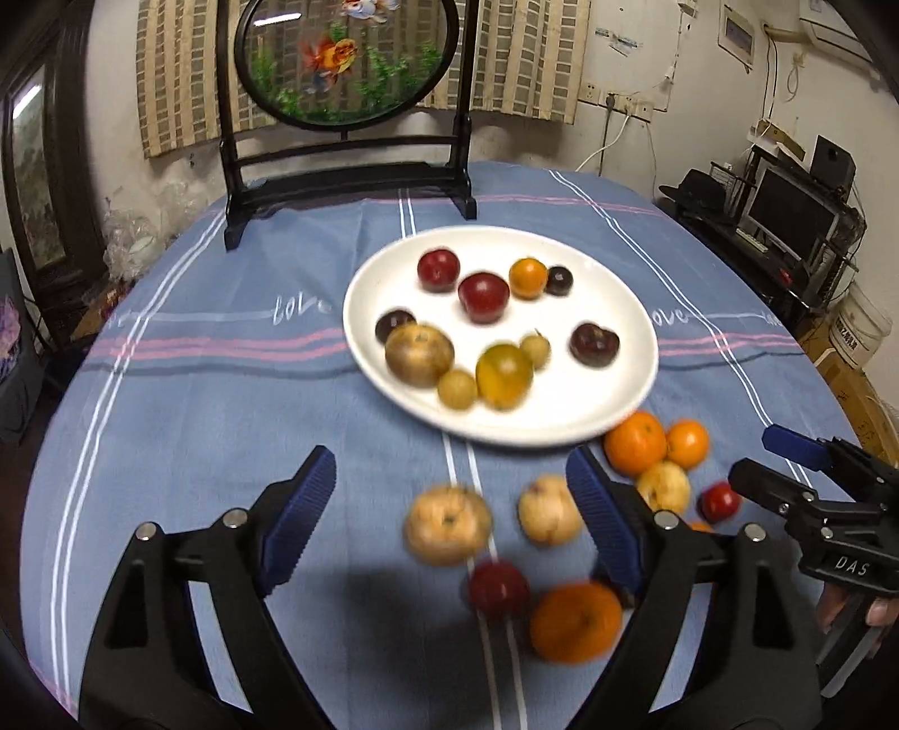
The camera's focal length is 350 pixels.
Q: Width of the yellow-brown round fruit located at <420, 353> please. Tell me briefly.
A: Just about 1.7 inches.
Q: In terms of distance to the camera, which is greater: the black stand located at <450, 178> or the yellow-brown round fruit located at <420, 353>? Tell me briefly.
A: Looks like the black stand.
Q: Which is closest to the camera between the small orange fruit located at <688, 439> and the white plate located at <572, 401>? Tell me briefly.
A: The small orange fruit is in front.
